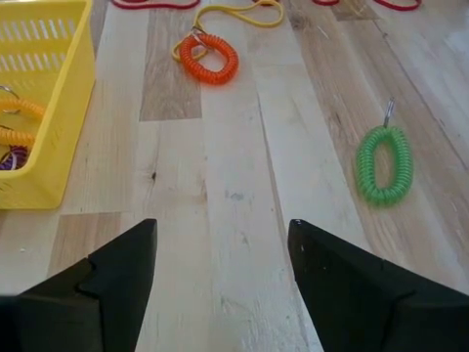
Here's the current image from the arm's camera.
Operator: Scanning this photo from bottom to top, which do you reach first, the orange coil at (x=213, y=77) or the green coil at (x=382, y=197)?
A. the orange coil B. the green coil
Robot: B
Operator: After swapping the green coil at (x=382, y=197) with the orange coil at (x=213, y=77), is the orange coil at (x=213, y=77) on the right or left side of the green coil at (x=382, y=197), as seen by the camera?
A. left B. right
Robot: B
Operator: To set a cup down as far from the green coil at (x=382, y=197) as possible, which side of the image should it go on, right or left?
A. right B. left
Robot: B
